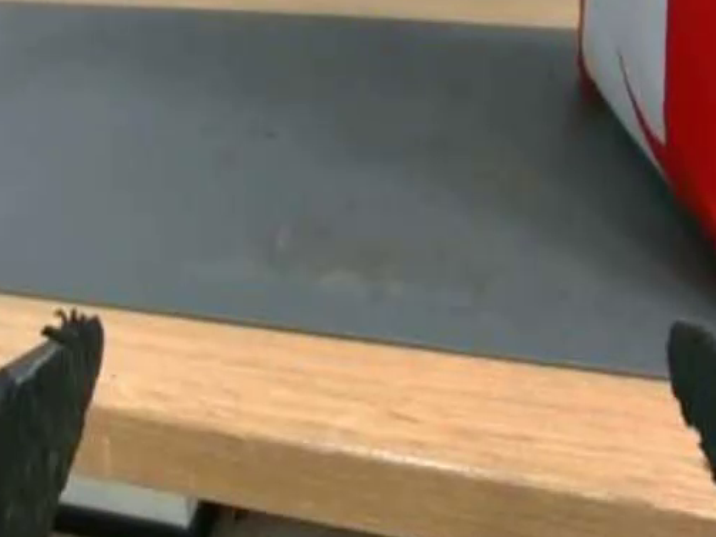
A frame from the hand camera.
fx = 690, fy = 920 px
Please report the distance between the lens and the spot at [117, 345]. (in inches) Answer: 9.9 in
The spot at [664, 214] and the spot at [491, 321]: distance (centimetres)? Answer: 11.6 cm
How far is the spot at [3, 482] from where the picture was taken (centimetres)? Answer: 9.0 cm
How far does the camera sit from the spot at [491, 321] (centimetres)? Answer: 26.3 cm
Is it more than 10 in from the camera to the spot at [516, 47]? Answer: yes
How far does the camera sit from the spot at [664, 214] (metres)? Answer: 0.327 m
